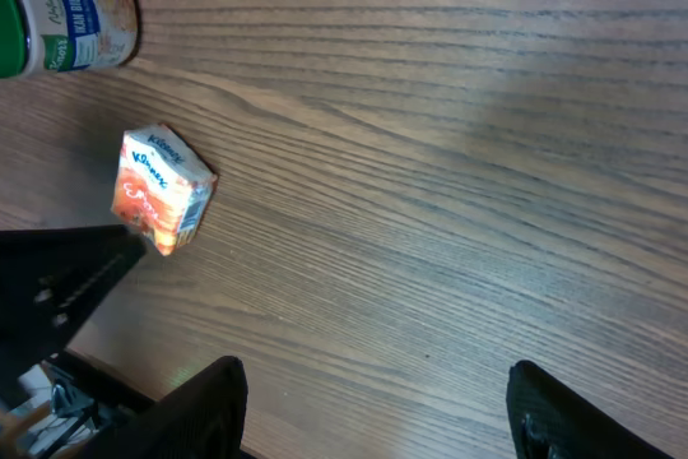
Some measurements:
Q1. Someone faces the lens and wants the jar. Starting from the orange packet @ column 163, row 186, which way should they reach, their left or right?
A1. Right.

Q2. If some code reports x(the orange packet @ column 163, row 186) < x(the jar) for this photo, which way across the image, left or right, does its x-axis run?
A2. Left.

